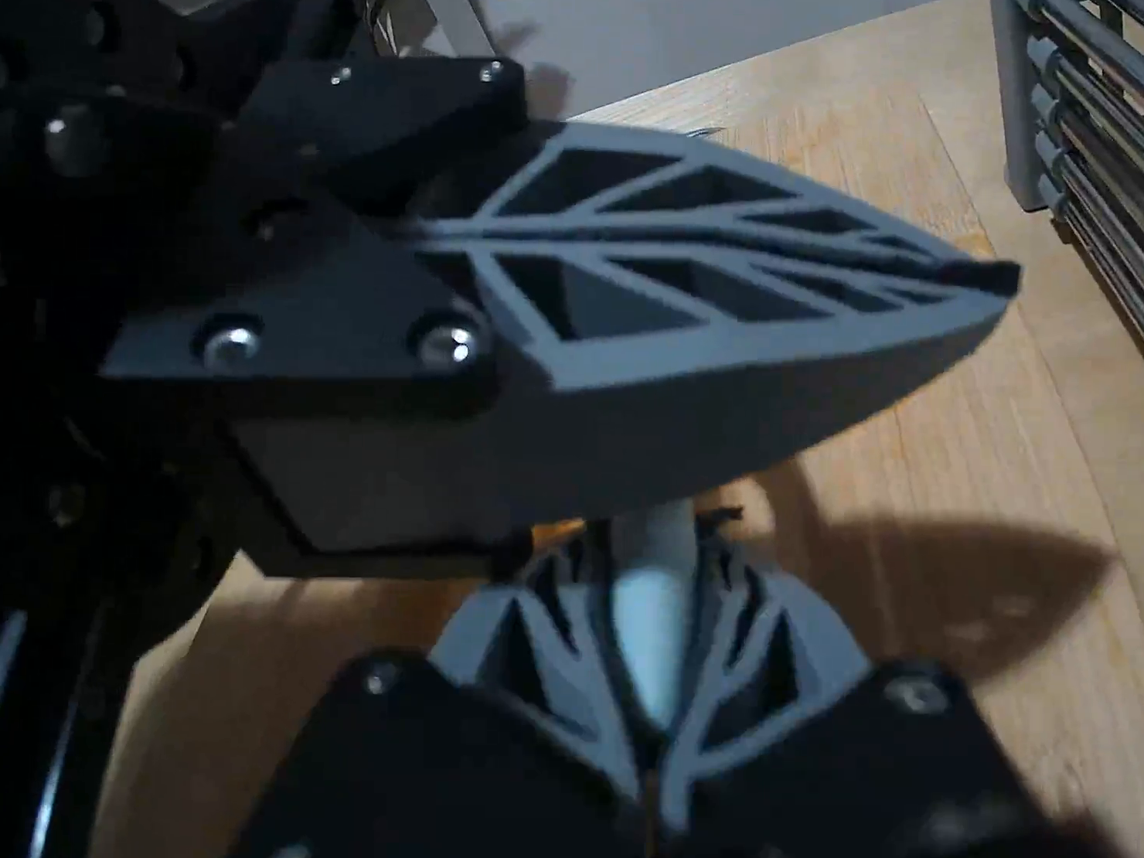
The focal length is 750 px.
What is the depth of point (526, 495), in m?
0.08
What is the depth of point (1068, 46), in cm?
19.3
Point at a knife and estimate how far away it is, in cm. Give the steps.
Position in the image: (645, 617)
Edges: (609, 614), (695, 615)
Size in the image = sqrt((695 - 609)^2 + (615 - 614)^2) = 86 px
True size: about 1.0 cm
Depth = focal length * true size / size in the image = 750 * 1.0 / 86 = 8.7 cm
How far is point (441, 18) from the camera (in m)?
1.38
